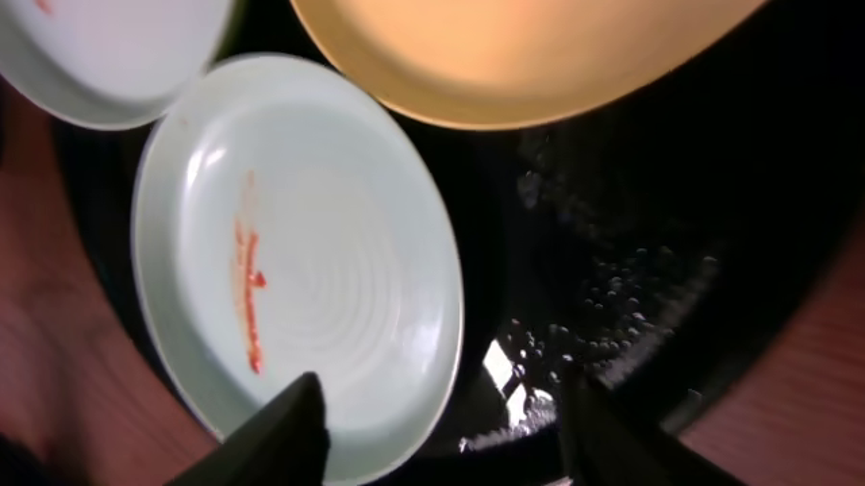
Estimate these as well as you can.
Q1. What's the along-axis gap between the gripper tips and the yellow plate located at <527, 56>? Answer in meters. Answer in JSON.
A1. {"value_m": 0.077}

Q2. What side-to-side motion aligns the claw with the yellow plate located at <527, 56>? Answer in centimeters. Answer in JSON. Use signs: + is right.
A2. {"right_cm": 3.1}

